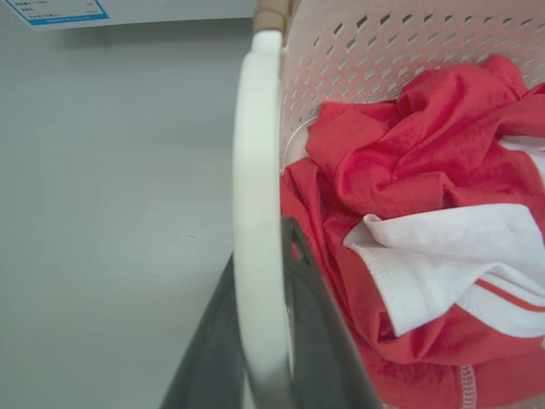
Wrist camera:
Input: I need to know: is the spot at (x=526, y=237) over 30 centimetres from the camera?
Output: no
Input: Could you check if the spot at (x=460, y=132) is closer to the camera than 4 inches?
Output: no
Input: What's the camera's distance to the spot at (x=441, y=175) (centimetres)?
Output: 13.5 centimetres
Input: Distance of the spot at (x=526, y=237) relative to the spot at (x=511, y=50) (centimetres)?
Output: 13.1 centimetres
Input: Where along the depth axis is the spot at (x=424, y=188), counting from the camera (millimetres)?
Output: 136 millimetres
